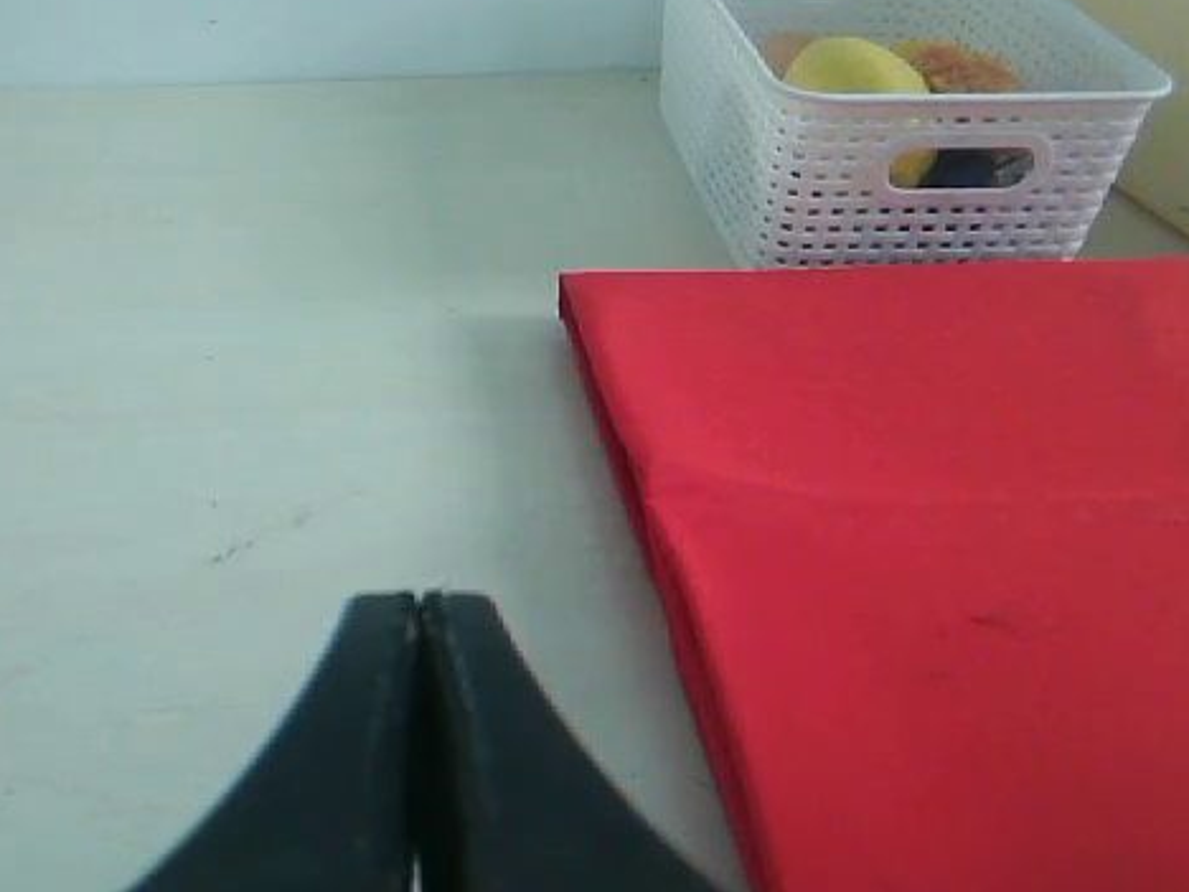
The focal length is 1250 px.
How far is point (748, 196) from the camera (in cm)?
50.1
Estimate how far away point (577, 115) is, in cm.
64.2
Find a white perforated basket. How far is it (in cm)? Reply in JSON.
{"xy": [880, 179], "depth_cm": 46.4}
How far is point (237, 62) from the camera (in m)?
0.663
